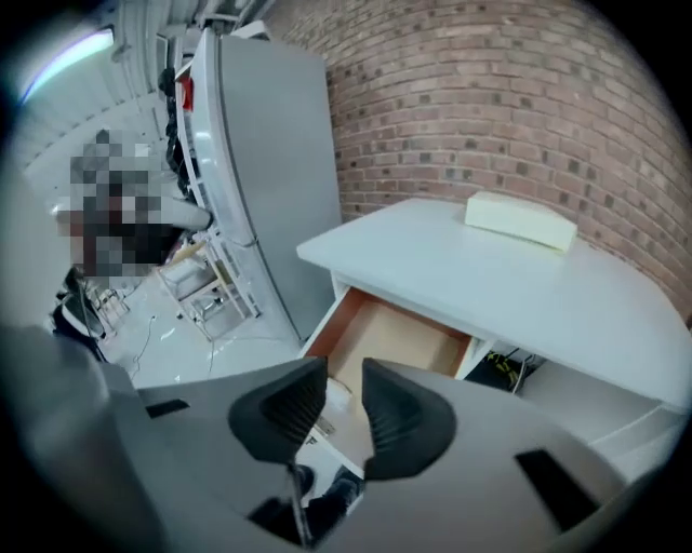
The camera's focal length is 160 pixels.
Out of the point at (350, 210) and the drawer at (404, 335), which one is the farther away?
point at (350, 210)

What's the distance from my viewpoint to the point at (373, 143)? Use meters. Digits only.
0.613

In terms of distance to the camera, which is greater: the point at (420, 165) or the point at (387, 339)?
point at (420, 165)

Please report the distance between the lens and the point at (314, 131). Use meters. Digits only.
0.572

Which of the point at (396, 223) and the point at (360, 282) is the camera farther from?
point at (396, 223)

